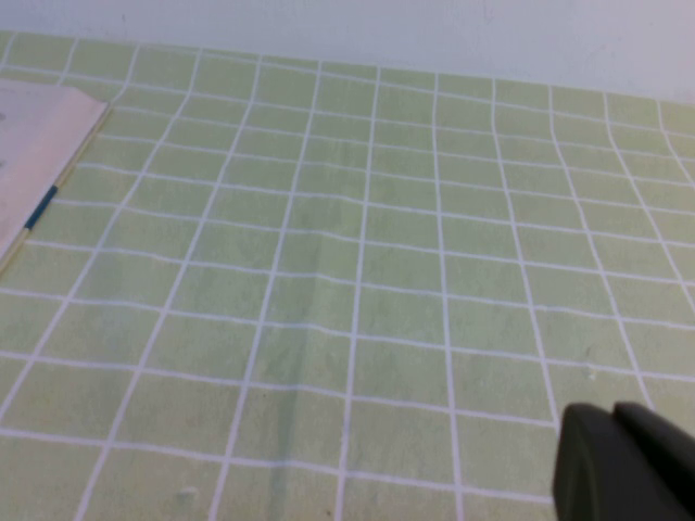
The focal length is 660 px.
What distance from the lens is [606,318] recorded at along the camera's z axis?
37.1 cm

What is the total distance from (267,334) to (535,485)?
0.471ft

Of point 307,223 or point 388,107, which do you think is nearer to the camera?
point 307,223

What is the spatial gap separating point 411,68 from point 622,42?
17.4 cm

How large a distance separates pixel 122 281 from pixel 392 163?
0.689 feet

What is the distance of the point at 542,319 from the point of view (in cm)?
36.5

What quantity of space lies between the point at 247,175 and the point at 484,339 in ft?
0.634

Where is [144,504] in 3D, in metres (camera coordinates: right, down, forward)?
(-0.079, 0.090, 0.260)

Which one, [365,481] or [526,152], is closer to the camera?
[365,481]

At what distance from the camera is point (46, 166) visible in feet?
1.347

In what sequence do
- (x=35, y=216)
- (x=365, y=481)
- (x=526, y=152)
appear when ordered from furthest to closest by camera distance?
1. (x=526, y=152)
2. (x=35, y=216)
3. (x=365, y=481)

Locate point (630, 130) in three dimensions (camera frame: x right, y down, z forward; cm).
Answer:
(23.2, -11.8, 54.3)

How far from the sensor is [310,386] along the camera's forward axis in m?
0.311

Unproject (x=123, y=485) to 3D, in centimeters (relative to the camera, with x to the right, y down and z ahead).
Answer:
(-8.9, 8.4, 26.5)

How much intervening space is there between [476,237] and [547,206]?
6.9cm

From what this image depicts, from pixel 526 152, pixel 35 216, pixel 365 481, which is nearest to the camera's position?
pixel 365 481

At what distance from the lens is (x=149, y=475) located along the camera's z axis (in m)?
0.269

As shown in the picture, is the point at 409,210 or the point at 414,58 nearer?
the point at 409,210

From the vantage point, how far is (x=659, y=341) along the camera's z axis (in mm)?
362

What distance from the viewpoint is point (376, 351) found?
1.092ft

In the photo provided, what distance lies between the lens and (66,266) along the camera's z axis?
0.354m

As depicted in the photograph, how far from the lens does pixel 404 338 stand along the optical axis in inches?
13.47

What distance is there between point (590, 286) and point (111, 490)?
280 mm
